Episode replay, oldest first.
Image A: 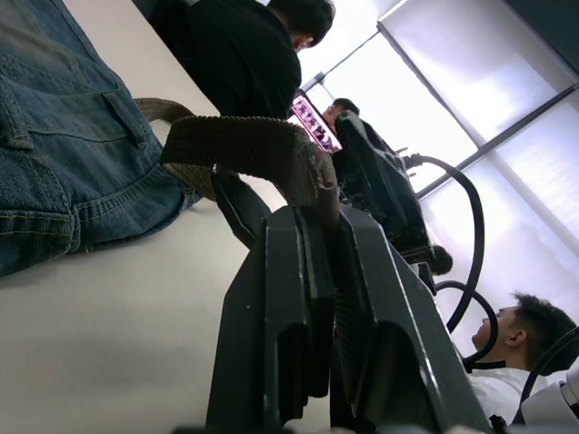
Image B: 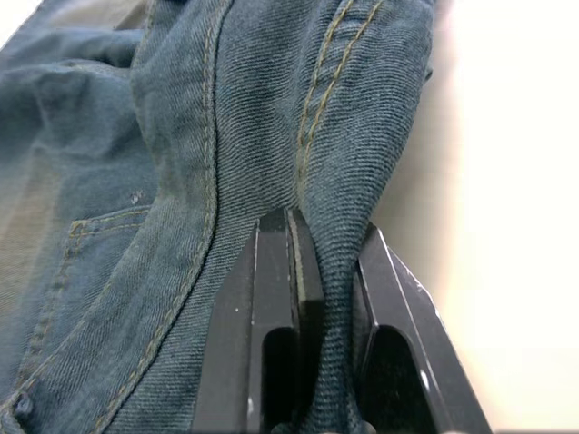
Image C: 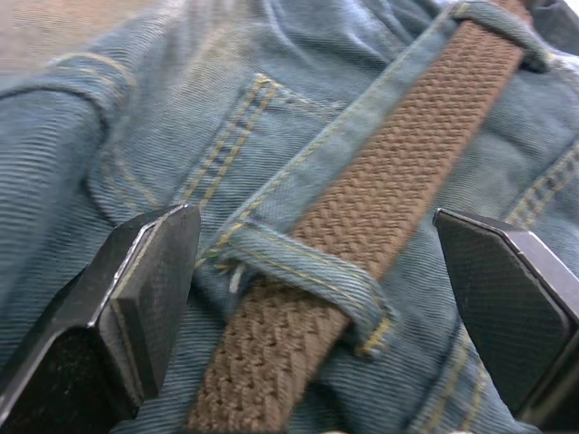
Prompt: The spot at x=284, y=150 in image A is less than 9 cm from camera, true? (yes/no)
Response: no

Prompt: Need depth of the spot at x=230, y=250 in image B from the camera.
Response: Roughly 9.9 cm from the viewpoint.

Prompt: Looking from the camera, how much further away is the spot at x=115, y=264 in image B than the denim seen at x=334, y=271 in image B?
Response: The spot at x=115, y=264 in image B is farther by 6.1 cm.

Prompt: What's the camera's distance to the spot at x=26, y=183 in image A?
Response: The depth is 16.4 cm.

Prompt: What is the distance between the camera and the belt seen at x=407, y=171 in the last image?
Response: The belt seen at x=407, y=171 in the last image sits about 13.0 cm away.

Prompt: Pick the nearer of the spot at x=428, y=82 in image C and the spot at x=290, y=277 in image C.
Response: The spot at x=290, y=277 in image C is nearer the lens.

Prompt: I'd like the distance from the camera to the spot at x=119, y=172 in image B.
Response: The depth is 15.1 cm.

